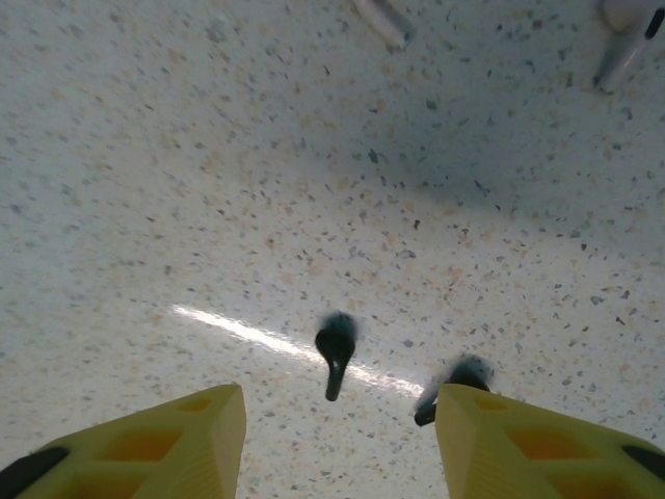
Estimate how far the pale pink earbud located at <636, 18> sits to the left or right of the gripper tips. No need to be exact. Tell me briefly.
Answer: Close to 3 in right.
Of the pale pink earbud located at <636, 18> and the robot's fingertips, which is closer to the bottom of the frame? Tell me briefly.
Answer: The robot's fingertips are closer to the bottom edge than the pale pink earbud located at <636, 18>.
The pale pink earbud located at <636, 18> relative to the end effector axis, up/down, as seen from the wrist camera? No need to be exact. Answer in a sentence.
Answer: Nudge it 3 in up.
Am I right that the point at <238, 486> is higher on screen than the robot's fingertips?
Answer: No.
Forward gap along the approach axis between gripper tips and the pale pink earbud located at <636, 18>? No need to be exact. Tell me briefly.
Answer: 3 in from the fingertips.
